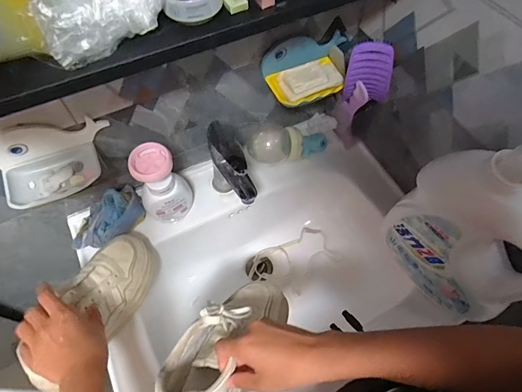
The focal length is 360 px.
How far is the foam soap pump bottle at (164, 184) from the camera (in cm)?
60.6
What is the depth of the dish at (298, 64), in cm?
60.3
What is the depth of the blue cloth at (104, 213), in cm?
63.4
